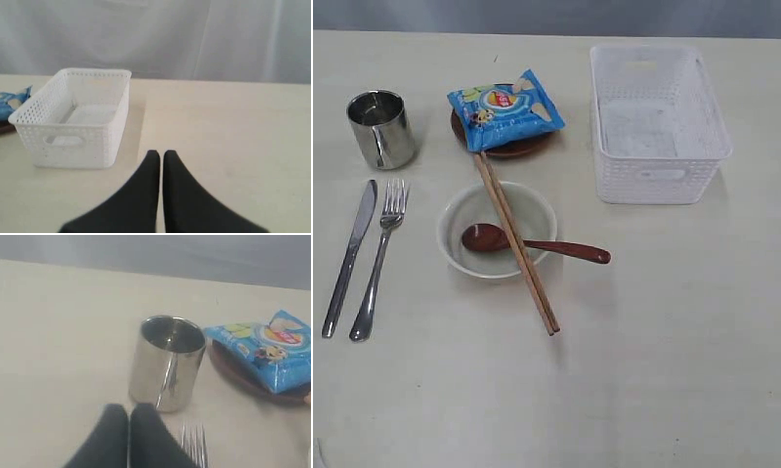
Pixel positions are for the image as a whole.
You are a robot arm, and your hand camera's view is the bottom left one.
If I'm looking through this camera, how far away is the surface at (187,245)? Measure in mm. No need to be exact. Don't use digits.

one thousand one hundred eleven millimetres

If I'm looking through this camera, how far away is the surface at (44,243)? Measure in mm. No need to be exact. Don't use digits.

one thousand forty-seven millimetres

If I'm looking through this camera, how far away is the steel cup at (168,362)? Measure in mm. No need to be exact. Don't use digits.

four hundred twenty-four millimetres

